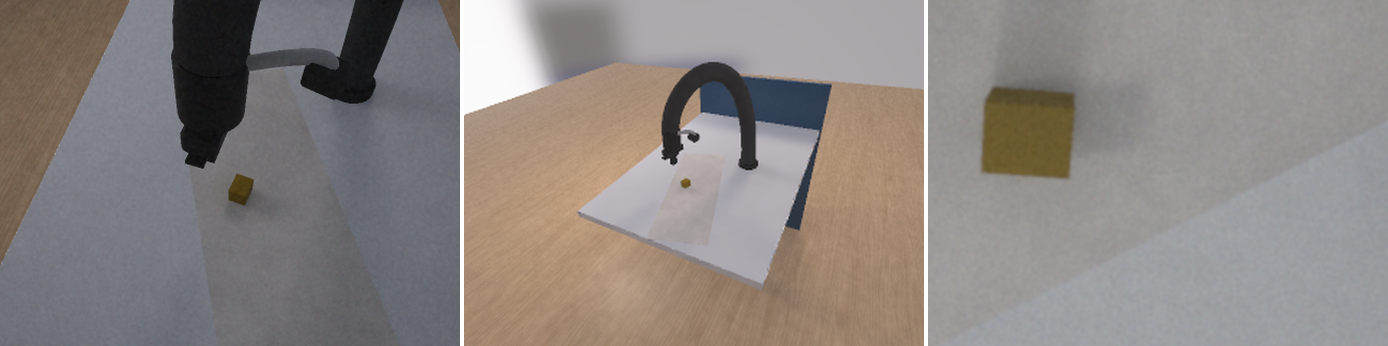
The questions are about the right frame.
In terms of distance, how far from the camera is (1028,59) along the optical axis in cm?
23.8

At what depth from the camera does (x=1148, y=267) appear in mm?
276

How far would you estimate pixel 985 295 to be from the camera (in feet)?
0.885

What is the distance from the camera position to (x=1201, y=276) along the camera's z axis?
281 mm

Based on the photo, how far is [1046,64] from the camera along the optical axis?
0.239m

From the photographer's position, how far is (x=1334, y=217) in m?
0.280
